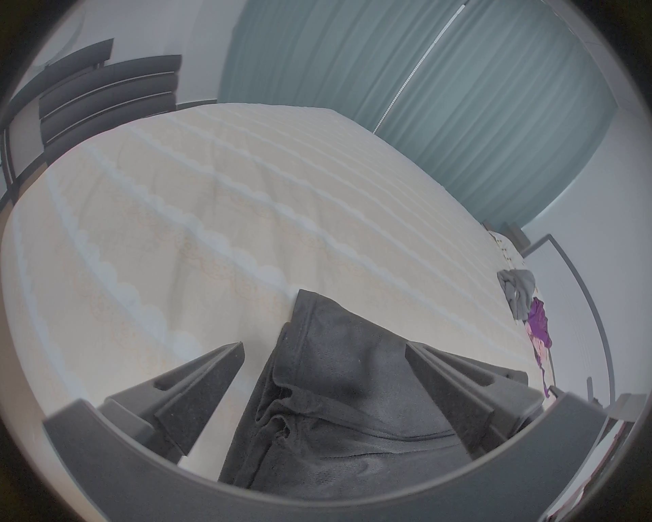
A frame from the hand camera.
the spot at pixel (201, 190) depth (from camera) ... 5.9 in
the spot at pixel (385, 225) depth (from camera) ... 10.5 in
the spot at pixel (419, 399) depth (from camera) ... 4.5 in
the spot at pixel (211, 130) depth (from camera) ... 8.7 in
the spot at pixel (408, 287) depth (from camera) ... 8.2 in
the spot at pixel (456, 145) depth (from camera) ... 40.3 in
